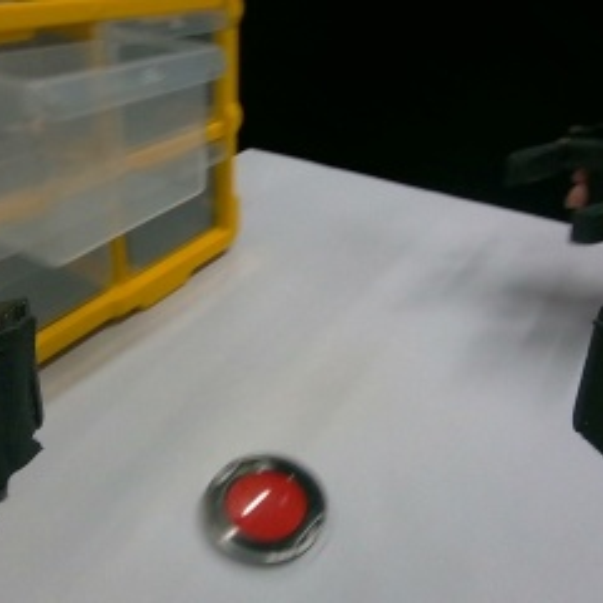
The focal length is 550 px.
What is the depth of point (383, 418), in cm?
33.9
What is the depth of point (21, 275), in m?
0.33
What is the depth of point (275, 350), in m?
0.39
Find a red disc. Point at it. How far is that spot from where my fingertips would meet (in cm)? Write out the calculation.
Where the fingertips would meet: pixel (302, 338), depth ≈ 11.4 cm
Red disc: pixel (265, 503), depth ≈ 27.5 cm
Ahead = object depth - fingertip depth = 27.5 - 11.4 = 16.1 cm
Right of the fingertips ≈ -0.5 cm
Down from the fingertips ≈ 9.4 cm
Distance = √(ahead² + right² + down²) = √(16.1² + (-0.5)² + 9.4²) = 18.6 cm
